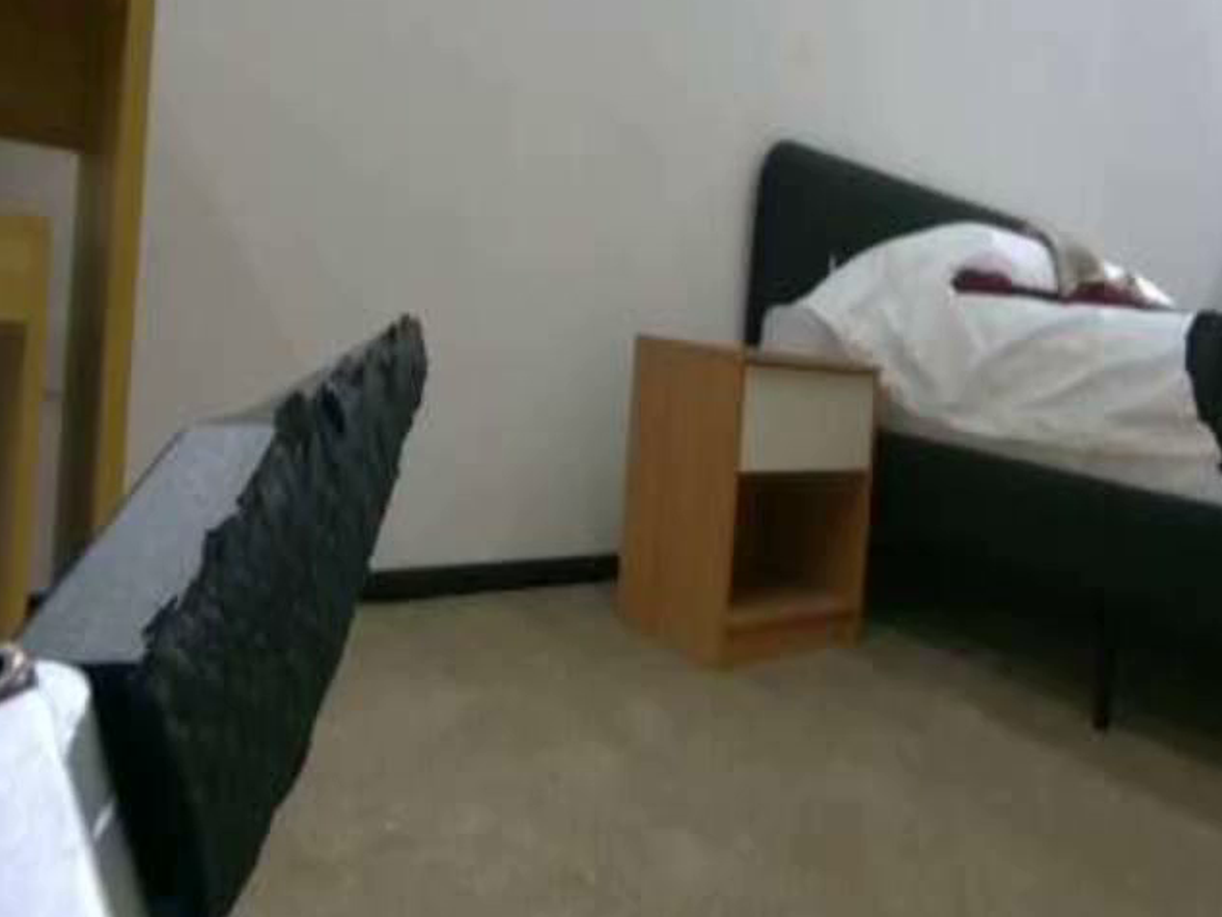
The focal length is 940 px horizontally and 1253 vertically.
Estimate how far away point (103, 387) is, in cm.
106.7
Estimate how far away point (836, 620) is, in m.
1.910
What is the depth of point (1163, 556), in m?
1.574
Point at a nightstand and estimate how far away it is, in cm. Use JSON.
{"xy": [749, 439], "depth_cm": 170.7}
